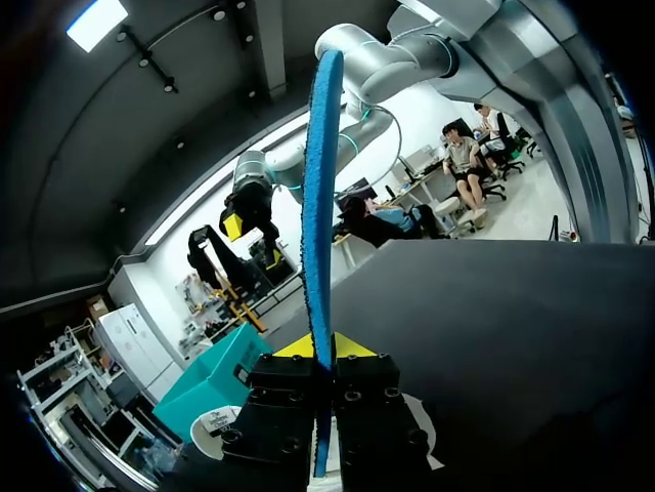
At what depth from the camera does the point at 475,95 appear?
1.093 feet

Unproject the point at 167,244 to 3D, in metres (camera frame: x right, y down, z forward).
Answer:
(-2.699, -0.116, 2.971)

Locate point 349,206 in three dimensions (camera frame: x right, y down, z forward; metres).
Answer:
(0.217, -0.407, 1.941)

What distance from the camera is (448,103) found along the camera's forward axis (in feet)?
10.618

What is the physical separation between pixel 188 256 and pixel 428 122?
4.514 m

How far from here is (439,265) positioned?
47.7cm

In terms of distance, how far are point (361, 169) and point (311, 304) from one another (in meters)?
3.398

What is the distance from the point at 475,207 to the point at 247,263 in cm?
290.6

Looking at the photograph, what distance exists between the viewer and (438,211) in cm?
214.2

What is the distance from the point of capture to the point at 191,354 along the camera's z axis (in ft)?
8.101

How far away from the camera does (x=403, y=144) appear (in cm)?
319.5

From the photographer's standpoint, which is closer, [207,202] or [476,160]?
[476,160]

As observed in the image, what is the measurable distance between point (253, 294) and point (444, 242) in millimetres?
2548

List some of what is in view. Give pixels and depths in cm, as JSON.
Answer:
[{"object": "insole", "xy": [318, 215], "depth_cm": 6.5}]

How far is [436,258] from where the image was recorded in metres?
0.515

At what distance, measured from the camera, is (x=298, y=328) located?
0.741 meters

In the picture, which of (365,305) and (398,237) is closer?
(365,305)

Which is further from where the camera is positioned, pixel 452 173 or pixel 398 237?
pixel 452 173
